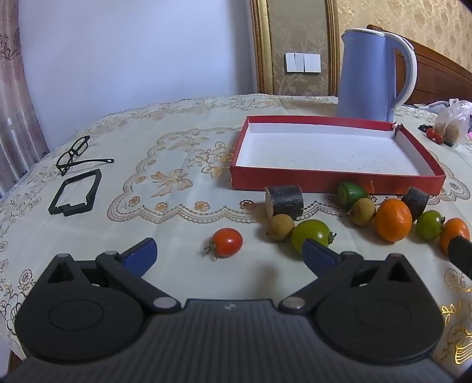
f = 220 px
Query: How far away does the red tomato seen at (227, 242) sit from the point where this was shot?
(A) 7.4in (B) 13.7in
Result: (A) 7.4in
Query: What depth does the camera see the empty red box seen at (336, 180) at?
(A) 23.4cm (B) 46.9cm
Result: (A) 23.4cm
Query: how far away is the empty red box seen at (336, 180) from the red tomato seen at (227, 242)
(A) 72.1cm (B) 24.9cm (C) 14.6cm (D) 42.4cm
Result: (C) 14.6cm
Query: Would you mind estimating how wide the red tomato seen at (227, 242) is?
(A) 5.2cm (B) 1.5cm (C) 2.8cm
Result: (C) 2.8cm
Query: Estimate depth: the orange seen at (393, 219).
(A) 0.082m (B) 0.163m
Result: (B) 0.163m
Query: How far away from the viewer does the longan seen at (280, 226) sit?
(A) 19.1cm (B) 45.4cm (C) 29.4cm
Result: (A) 19.1cm
